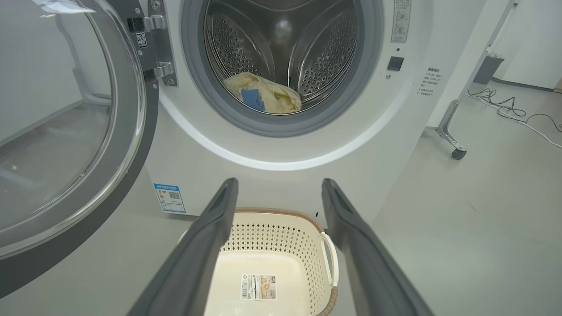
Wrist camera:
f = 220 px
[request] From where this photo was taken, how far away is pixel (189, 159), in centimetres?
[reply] 49.2 cm
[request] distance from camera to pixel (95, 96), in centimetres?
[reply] 26.9 cm
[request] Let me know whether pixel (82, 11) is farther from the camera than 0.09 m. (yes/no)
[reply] Yes
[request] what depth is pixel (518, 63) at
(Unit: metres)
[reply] 2.292 m
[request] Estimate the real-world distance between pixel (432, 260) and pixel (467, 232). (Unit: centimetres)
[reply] 20.2 cm
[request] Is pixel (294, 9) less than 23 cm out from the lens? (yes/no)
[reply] No
